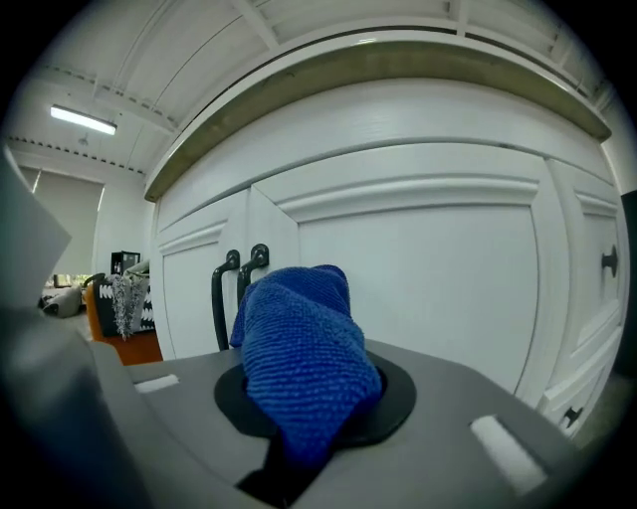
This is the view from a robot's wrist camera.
Point (328, 117) is at a depth of 0.104 metres.
The z-distance from the camera to point (218, 257) is 0.142 metres.
The direct distance between point (218, 257) and point (187, 200) works out to 0.125 metres.
The depth of point (222, 220) is 0.140 metres.
The distance from the camera to point (311, 220) comes out to 0.108 metres.
For point (412, 144) versus point (187, 200), the deeper object is point (187, 200).
